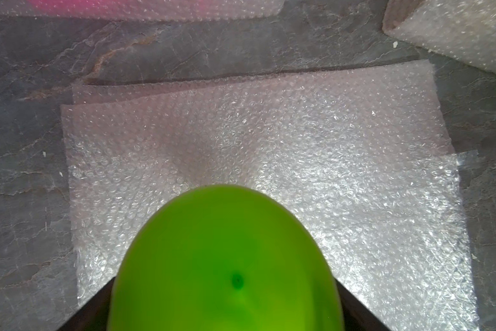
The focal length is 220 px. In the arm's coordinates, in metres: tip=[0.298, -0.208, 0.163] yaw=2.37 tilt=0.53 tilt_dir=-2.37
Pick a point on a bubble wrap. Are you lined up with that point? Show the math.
Bubble wrap: pixel (461, 14)
Spot straight below the gripper: (219, 219)
Error right in the picture ≈ 0.225 m
Error up in the picture ≈ 0.186 m
Picture right, in the arm's axes = (cos(yaw), sin(yaw)) = (cos(2.37), sin(2.37)) = (-0.717, 0.697)
Picture up, in the arm's axes = (-sin(yaw), cos(yaw)) = (-0.697, -0.717)
Move = error right × picture right + error up × picture up = 0.225 × (-0.717, 0.697) + 0.186 × (-0.697, -0.717) = (-0.291, 0.023) m
New position = tip + move = (0.298, -0.208) + (-0.291, 0.023) = (0.007, -0.185) m
Length of the move = √((-0.291)² + 0.023²) = 0.292 m
Lined up (within 0.02 m)? 0.292 ≥ 0.02, so no
